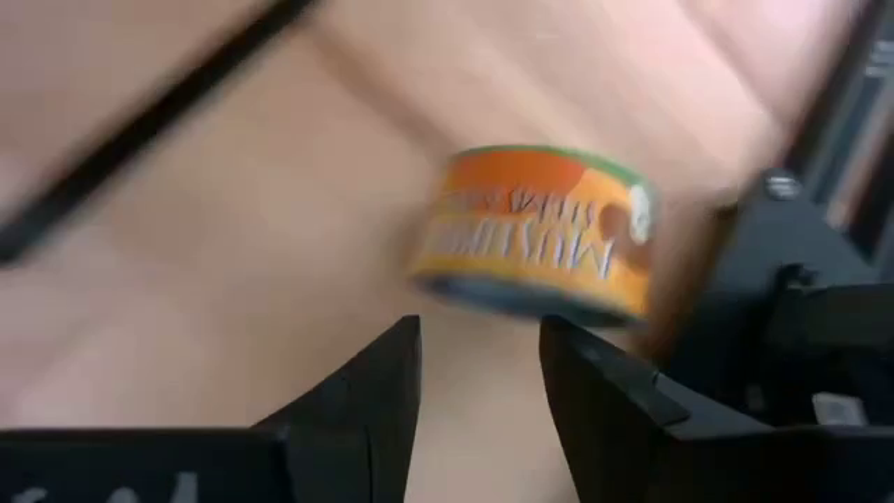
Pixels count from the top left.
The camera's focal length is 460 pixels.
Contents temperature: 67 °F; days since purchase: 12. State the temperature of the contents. 67 °F
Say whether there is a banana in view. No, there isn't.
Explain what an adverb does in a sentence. An adverb modifies a verb, an adjective or another adverb, often telling how, when or where something happens.
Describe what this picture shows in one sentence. A short can with an orange and yellow label sits on a pale brown surface in front of black gripper jaws, with other dark equipment around it.
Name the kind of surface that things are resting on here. A light brown, wood-like surface
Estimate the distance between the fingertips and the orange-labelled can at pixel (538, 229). The orange-labelled can at pixel (538, 229) is 2.8 centimetres away.
